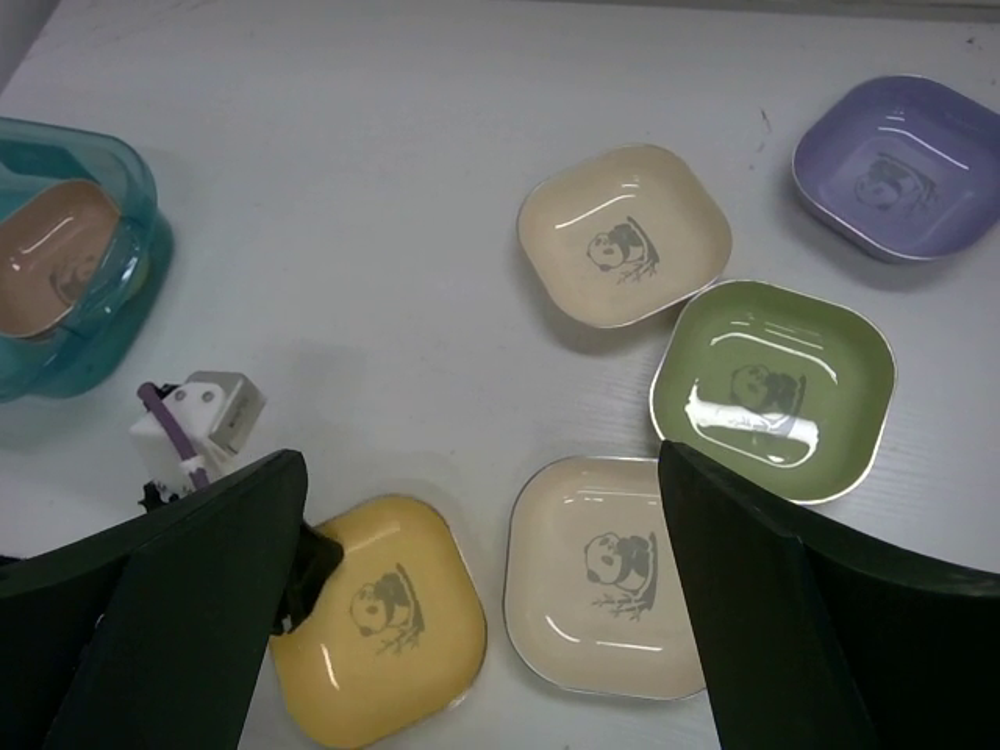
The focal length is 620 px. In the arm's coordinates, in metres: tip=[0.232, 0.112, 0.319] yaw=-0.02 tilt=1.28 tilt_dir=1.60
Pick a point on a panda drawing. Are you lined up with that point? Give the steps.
Panda drawing: at (619, 563)
Spot straight below the gripper: (575, 576)
Gap right in the picture: about 0.030 m
Gap up in the picture: about 0.008 m
Picture right, in the arm's axes = (cos(yaw), sin(yaw)) = (cos(-0.02), sin(-0.02)) = (1.000, -0.020)
Picture up, in the arm's axes = (-sin(yaw), cos(yaw)) = (0.020, 1.000)
Move = gap right * picture right + gap up * picture up = 0.030 * (1.000, -0.020) + 0.008 * (0.020, 1.000) = (0.030, 0.007) m
Goal = tip + move = (0.232, 0.112) + (0.030, 0.007) = (0.262, 0.119) m
Length of the move = sqrt(0.030^2 + 0.007^2) = 0.031 m
Lined up (within 0.02 m)? 0.031 >= 0.02, so no
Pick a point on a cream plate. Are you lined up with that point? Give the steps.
Cream plate: at (596, 613)
Spot straight below the gripper: (575, 576)
Gap right in the picture: about 0.011 m
Gap up in the picture: about -0.024 m
Picture right, in the arm's axes = (cos(yaw), sin(yaw)) = (cos(-0.02), sin(-0.02)) = (1.000, -0.020)
Picture up, in the arm's axes = (-sin(yaw), cos(yaw)) = (0.020, 1.000)
Move = gap right * picture right + gap up * picture up = 0.011 * (1.000, -0.020) + (-0.024) * (0.020, 1.000) = (0.011, -0.024) m
Goal = tip + move = (0.232, 0.112) + (0.011, -0.024) = (0.243, 0.088) m
Length of the move = sqrt(0.011^2 + (-0.024)^2) = 0.026 m
Lined up (within 0.02 m)? 0.026 >= 0.02, so no
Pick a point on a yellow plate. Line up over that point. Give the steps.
Yellow plate: at (391, 644)
Spot straight below the gripper: (575, 576)
Gap right in the picture: about -0.127 m
Gap up in the picture: about -0.042 m
Picture right, in the arm's axes = (cos(yaw), sin(yaw)) = (cos(-0.02), sin(-0.02)) = (1.000, -0.020)
Picture up, in the arm's axes = (-sin(yaw), cos(yaw)) = (0.020, 1.000)
Move = gap right * picture right + gap up * picture up = -0.127 * (1.000, -0.020) + (-0.042) * (0.020, 1.000) = (-0.128, -0.039) m
Goal = tip + move = (0.232, 0.112) + (-0.128, -0.039) = (0.104, 0.073) m
Length of the move = sqrt((-0.128)^2 + (-0.039)^2) = 0.134 m
Lined up before the move (within 0.02 m)? 0.134 >= 0.02, so no
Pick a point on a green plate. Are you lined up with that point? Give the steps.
Green plate: at (775, 378)
Spot straight below the gripper: (575, 576)
Gap right in the picture: about 0.149 m
Gap up in the picture: about 0.129 m
Picture right, in the arm's axes = (cos(yaw), sin(yaw)) = (cos(-0.02), sin(-0.02)) = (1.000, -0.020)
Picture up, in the arm's axes = (-sin(yaw), cos(yaw)) = (0.020, 1.000)
Move = gap right * picture right + gap up * picture up = 0.149 * (1.000, -0.020) + 0.129 * (0.020, 1.000) = (0.152, 0.126) m
Goal = tip + move = (0.232, 0.112) + (0.152, 0.126) = (0.384, 0.238) m
Length of the move = sqrt(0.152^2 + 0.126^2) = 0.197 m
Lined up (within 0.02 m)? 0.197 >= 0.02, so no
